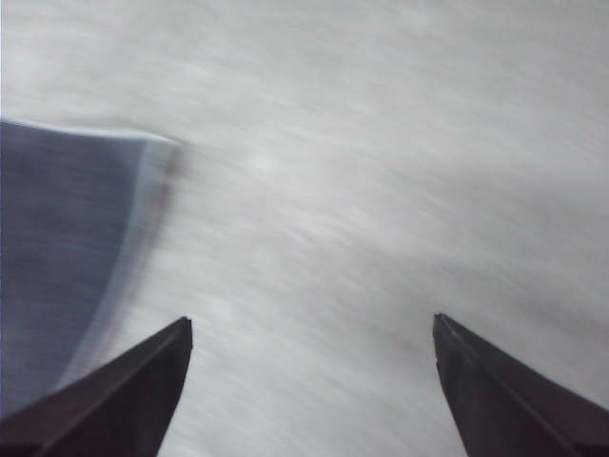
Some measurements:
> So how far is pixel [423, 241] from pixel [13, 185] in inches?
14.6 in.
> So how far is pixel [69, 391] from pixel [372, 391] in inches?
7.4 in.
> So how far is pixel [263, 113] from pixel [402, 167] in inches?
5.0 in.
> What's the depth to pixel [13, 185] in inches?
15.7 in.
> Which is farther from the spot the photo was taken from, pixel [402, 167] or pixel [372, 391]?
Pixel [402, 167].
> Nearer to camera: pixel [263, 113], or pixel [423, 241]?
Pixel [423, 241].
